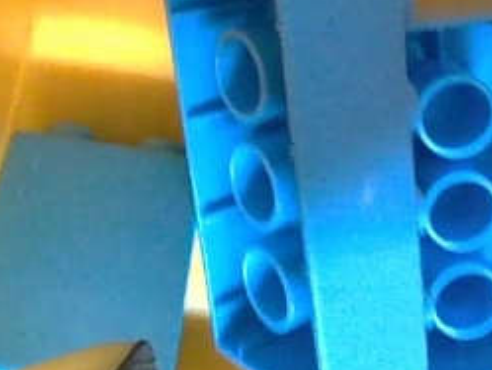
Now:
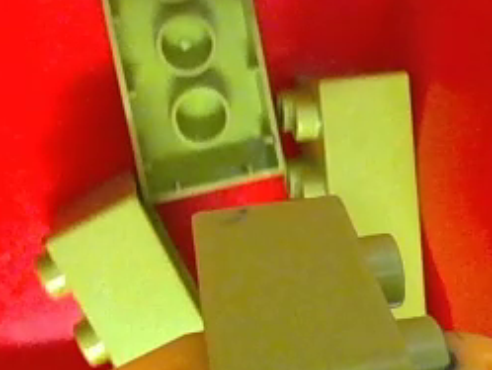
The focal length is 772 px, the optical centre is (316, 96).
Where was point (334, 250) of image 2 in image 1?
moved
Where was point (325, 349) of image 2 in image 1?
moved
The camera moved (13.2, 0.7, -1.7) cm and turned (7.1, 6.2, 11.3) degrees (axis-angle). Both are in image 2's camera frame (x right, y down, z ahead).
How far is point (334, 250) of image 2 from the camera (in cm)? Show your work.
In image 1: it moved, so can't triangulate
Depth: about 8.8 cm
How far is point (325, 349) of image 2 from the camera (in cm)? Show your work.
In image 1: it moved, so can't triangulate
Depth: about 7.4 cm
